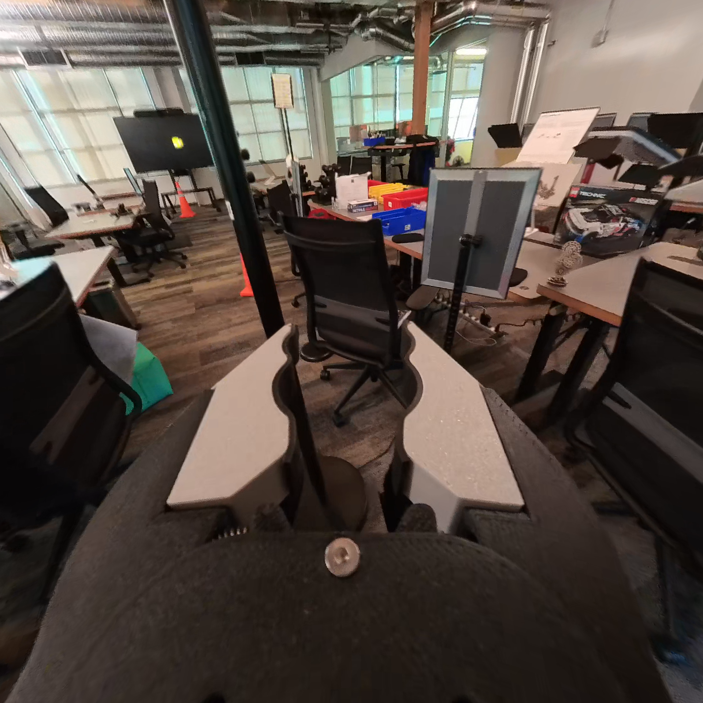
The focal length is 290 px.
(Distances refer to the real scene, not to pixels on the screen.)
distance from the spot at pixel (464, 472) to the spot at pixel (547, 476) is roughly 1.8 cm
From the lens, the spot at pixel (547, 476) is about 6.7 cm away.
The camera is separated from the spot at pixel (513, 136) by 275.0 cm.
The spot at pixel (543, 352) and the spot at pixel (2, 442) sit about 196.5 cm from each other.
